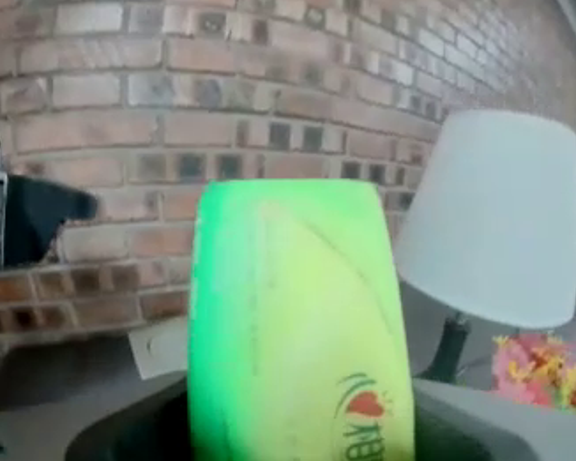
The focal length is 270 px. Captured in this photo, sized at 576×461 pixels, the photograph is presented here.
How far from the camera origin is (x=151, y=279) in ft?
1.481

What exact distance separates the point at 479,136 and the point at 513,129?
3.0cm

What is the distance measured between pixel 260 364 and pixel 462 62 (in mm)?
957

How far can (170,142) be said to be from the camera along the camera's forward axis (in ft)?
1.359

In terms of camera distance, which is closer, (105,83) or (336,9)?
(105,83)

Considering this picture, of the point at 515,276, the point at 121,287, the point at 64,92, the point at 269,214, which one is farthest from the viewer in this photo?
the point at 121,287

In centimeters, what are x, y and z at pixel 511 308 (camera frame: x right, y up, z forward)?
(17.9, -6.1, 17.1)

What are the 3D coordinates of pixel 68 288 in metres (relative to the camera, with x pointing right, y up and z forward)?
(-0.392, -0.099, 0.393)

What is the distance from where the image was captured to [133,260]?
1.421 ft

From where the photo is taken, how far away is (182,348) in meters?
0.331

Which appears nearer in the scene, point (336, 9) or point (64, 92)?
point (64, 92)

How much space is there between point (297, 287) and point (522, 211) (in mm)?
216

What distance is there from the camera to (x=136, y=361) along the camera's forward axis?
0.295 meters

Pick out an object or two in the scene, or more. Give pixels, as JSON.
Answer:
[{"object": "pack", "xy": [294, 400]}]

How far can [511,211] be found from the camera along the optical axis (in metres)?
0.179

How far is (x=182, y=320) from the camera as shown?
398 millimetres

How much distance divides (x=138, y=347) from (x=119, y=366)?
4.09 inches

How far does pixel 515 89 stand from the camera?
80.8 centimetres
